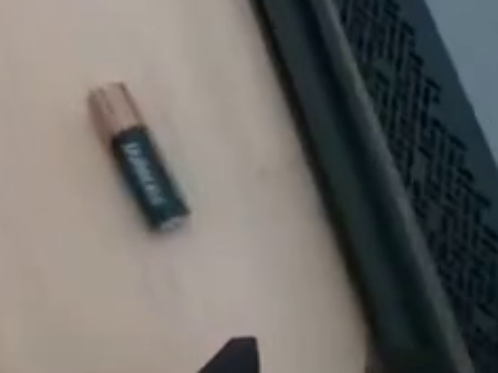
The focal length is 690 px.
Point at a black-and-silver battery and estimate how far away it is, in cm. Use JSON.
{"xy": [119, 121], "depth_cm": 22.0}
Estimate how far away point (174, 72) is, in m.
0.24
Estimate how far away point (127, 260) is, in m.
0.22
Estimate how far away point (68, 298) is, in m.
0.21
